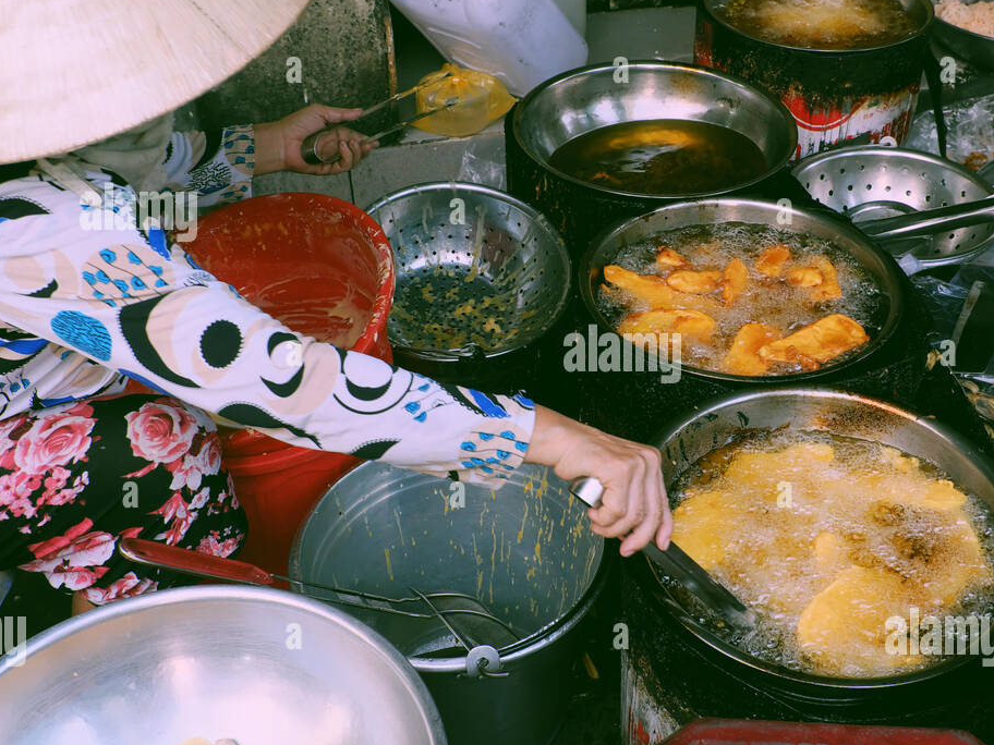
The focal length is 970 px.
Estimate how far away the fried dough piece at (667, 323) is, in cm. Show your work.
Edge pixels: (622, 321), (714, 331)
True span ~ 21.4 cm
Apparent span = sqrt((714 - 622)**2 + (331 - 321)**2) = 93 px
Distance = focal length * true span / apparent span = 970 * 21.4 / 93 = 223.2 cm
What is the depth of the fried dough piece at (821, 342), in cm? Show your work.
Edge pixels: (768, 363), (856, 321)
True span ~ 22.0 cm
Apparent span = sqrt((856 - 768)**2 + (363 - 321)**2) = 98 px
Distance = focal length * true span / apparent span = 970 * 22.0 / 98 = 217.8 cm
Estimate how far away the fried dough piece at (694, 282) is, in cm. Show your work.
Edge pixels: (666, 281), (720, 282)
True span ~ 13.2 cm
Apparent span = sqrt((720 - 666)**2 + (282 - 281)**2) = 54 px
Distance = focal length * true span / apparent span = 970 * 13.2 / 54 = 237.1 cm
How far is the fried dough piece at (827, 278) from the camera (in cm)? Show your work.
Edge pixels: (824, 255), (823, 301)
True span ~ 11.0 cm
Apparent span = sqrt((824 - 823)**2 + (301 - 255)**2) = 46 px
Distance = focal length * true span / apparent span = 970 * 11.0 / 46 = 232.0 cm
